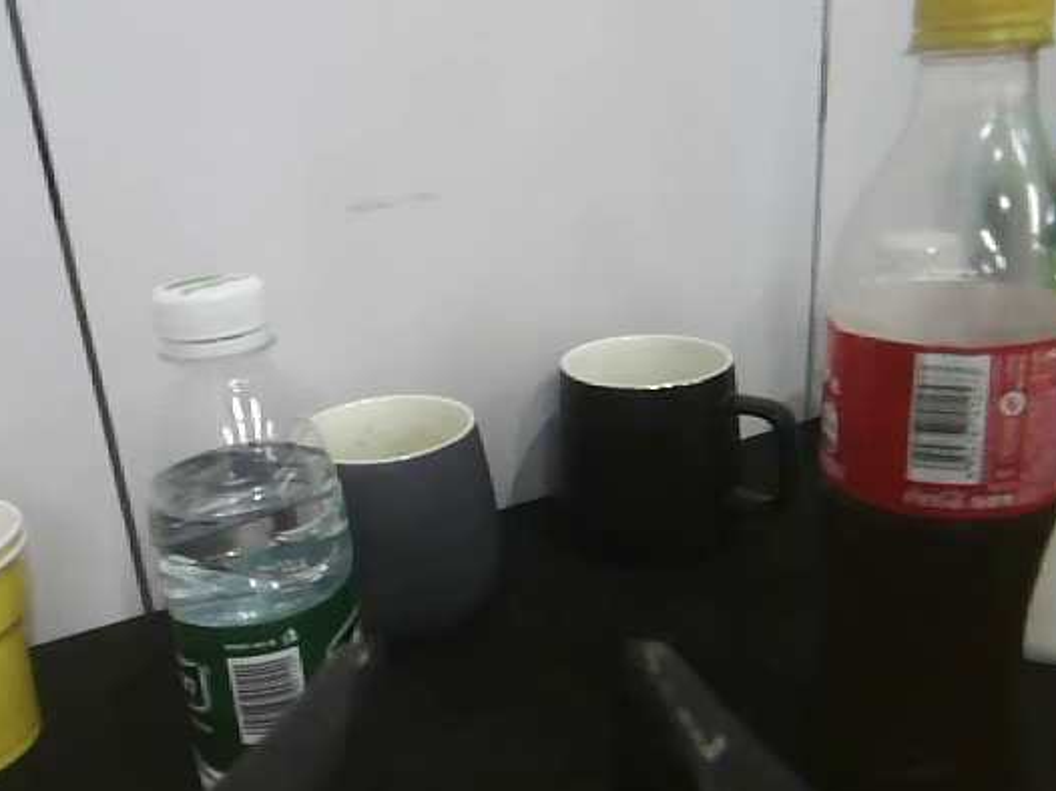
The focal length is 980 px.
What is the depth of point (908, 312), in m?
0.225
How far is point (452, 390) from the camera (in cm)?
48.2
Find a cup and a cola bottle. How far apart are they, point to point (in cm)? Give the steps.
Cup: at (649, 402), depth ≈ 40.8 cm
Cola bottle: at (962, 292), depth ≈ 22.0 cm
Offset across the image ≈ 3.9 cm
Depth offset = 40.8 − 22.0 = 18.8 cm
Distance = √(offset across the image² + depth offset²) = √(3.9² + 18.8²) = 19.2 cm
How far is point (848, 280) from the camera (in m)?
0.238
